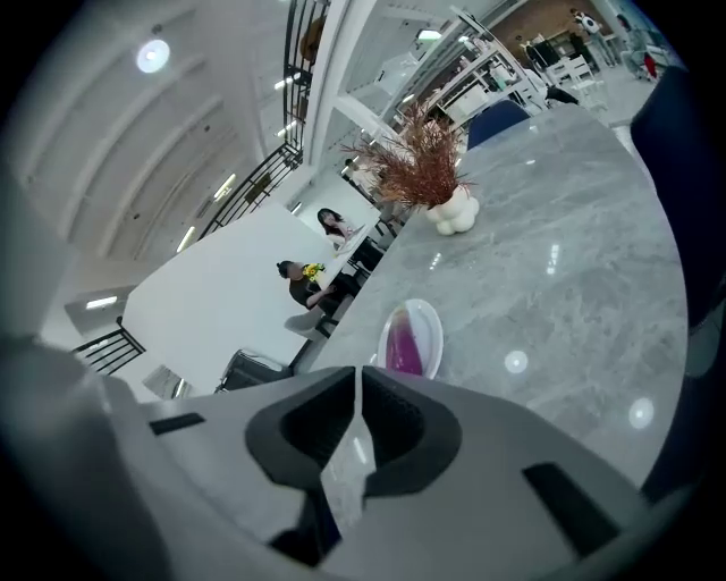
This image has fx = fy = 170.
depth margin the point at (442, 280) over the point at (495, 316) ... 5 in
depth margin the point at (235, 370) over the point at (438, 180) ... 71 in
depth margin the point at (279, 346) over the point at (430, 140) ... 111 in
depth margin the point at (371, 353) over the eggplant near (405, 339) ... 4 in
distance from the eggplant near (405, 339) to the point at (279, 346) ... 135 in
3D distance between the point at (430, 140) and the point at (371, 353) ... 16 in
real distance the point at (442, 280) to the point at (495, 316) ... 5 in
